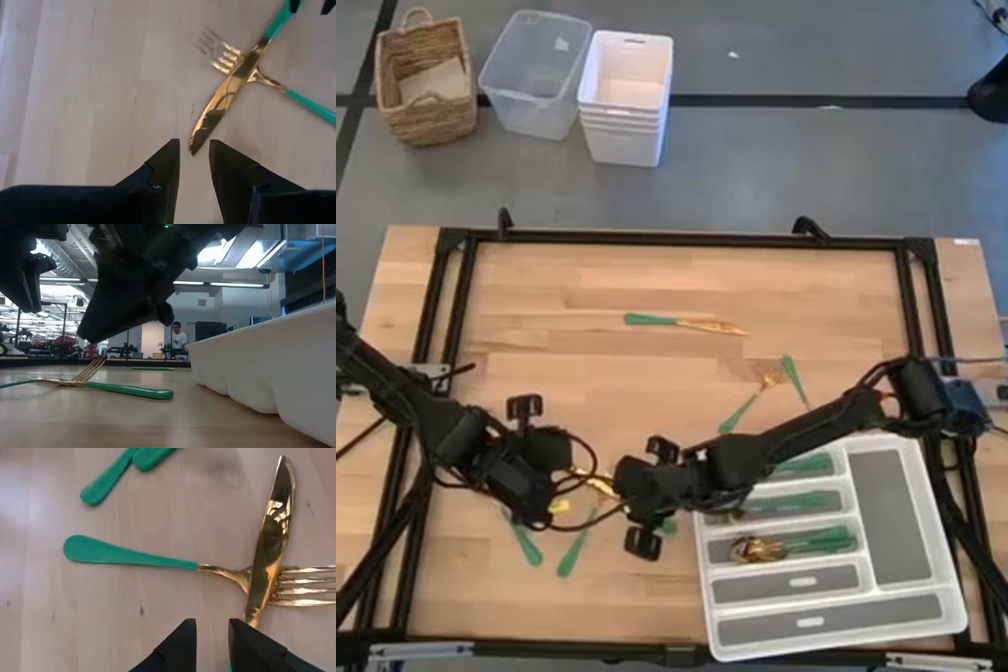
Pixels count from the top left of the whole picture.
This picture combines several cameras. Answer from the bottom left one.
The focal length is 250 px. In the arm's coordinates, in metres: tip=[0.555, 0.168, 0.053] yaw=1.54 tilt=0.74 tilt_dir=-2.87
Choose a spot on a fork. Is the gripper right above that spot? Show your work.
Fork: pixel (215, 573)
Going straight down, the gripper lands at: (230, 645)
Offset right in the image ≈ -0.006 m
Offset up in the image ≈ 0.047 m
Image right, in the arm's axes = (cos(yaw), sin(yaw)) = (cos(1.54), sin(1.54)) = (0.031, 1.000)
Image up, in the arm's axes = (-sin(yaw), cos(yaw)) = (-1.000, 0.031)
Move = offset right × image right + offset up × image up = -0.006 × (0.031, 1.000) + 0.047 × (-1.000, 0.031) = (-0.047, -0.005) m
Goal = tip + move = (0.555, 0.168) + (-0.047, -0.005) = (0.508, 0.163) m
Distance to move = √((-0.047)² + (-0.005)²) = 0.047 m
Lined up (within 0.02 m)? 0.047 ≥ 0.02, so no
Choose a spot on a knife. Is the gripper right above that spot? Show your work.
Knife: pixel (271, 537)
Going straight down, the gripper lands at: (230, 645)
Offset right in the image ≈ 0.031 m
Offset up in the image ≈ 0.067 m
Image right, in the arm's axes = (cos(yaw), sin(yaw)) = (cos(1.54), sin(1.54)) = (0.031, 1.000)
Image up, in the arm's axes = (-sin(yaw), cos(yaw)) = (-1.000, 0.031)
Move = offset right × image right + offset up × image up = 0.031 × (0.031, 1.000) + 0.067 × (-1.000, 0.031) = (-0.066, 0.033) m
Goal = tip + move = (0.555, 0.168) + (-0.066, 0.033) = (0.489, 0.201) m
Distance to move = √((-0.066)² + 0.033²) = 0.074 m
Lined up (within 0.02 m)? 0.074 ≥ 0.02, so no
